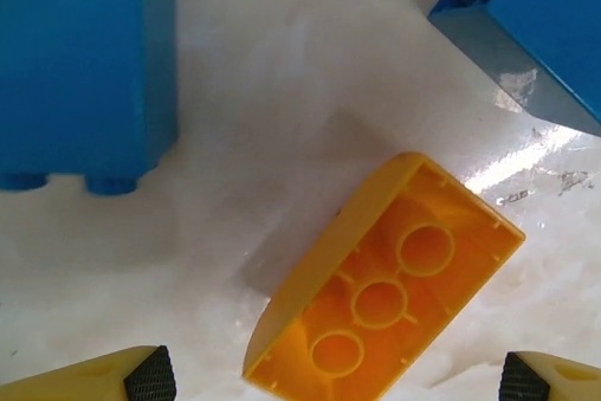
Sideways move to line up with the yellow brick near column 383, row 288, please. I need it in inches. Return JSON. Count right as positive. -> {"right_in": 0.4}
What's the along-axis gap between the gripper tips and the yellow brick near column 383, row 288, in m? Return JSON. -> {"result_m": 0.018}
